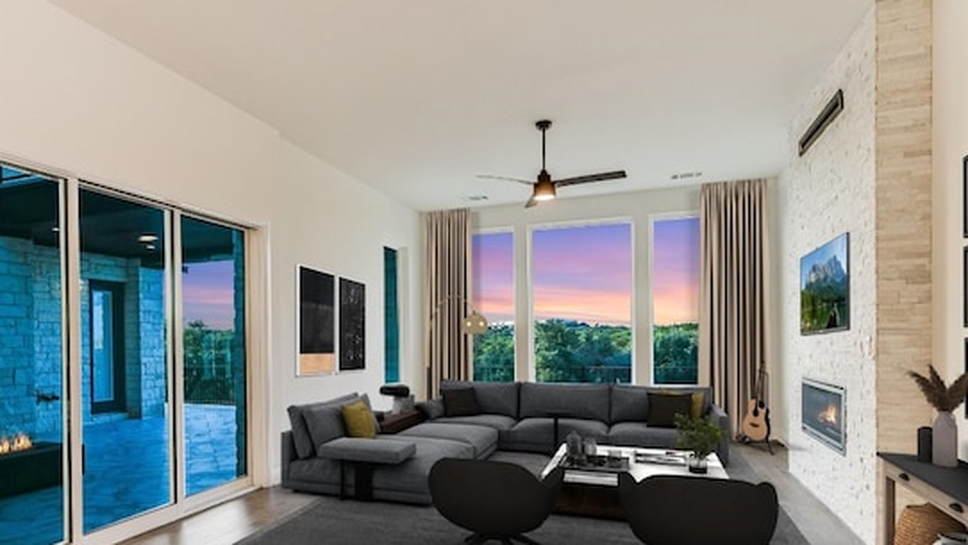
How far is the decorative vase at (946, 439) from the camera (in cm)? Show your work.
Endpoints: (944, 411), (945, 466)
Real size ~ 29.3 cm
Size in pixels = sqrt((945 - 944)**2 + (466 - 411)**2) = 55 px
Focal length ~ 570 px
Distance from the camera = focal length * real size / size in pixels = 570 * 29.3 / 55 = 303.7 cm
